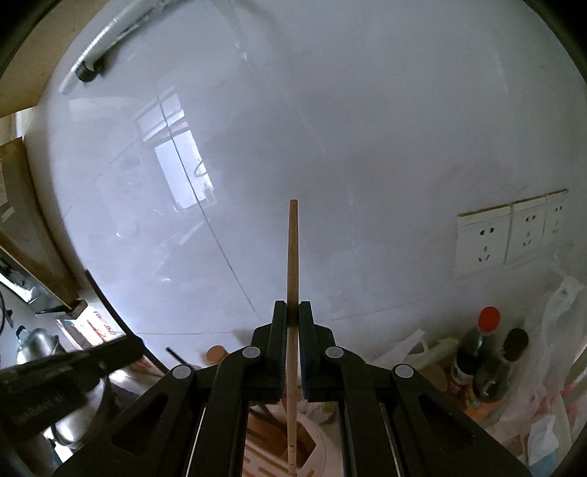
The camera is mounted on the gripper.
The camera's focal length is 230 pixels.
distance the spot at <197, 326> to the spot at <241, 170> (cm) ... 26.6
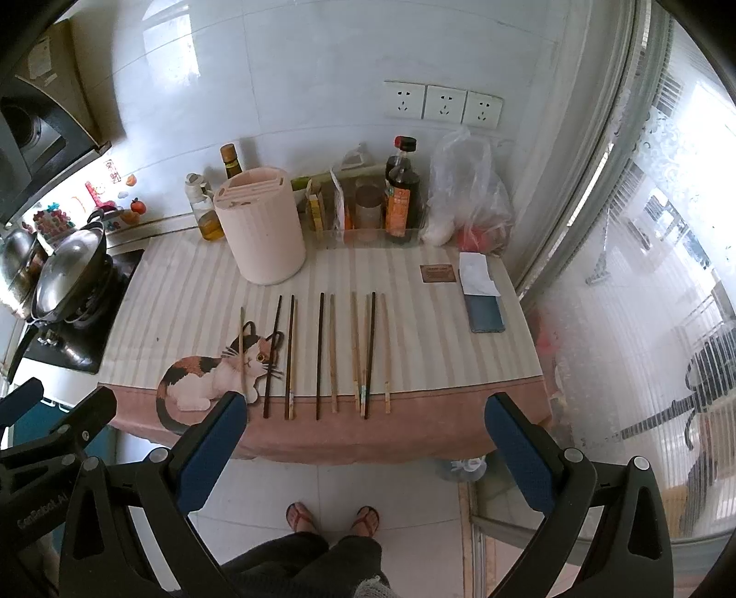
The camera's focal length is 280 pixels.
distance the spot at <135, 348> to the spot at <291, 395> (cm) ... 39.8
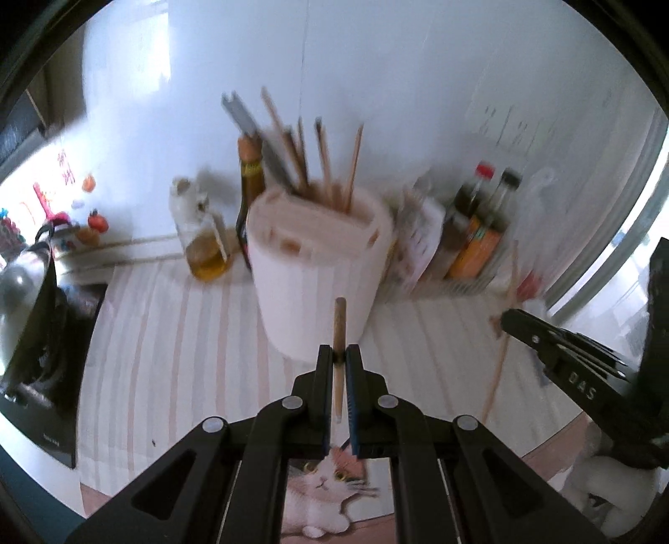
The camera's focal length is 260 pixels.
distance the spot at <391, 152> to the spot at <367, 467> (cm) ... 45.6
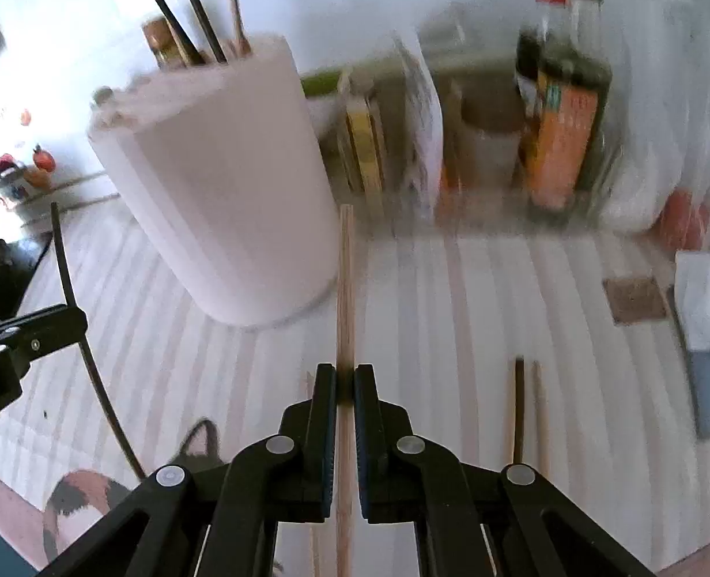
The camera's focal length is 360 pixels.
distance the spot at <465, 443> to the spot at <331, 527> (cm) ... 10.4
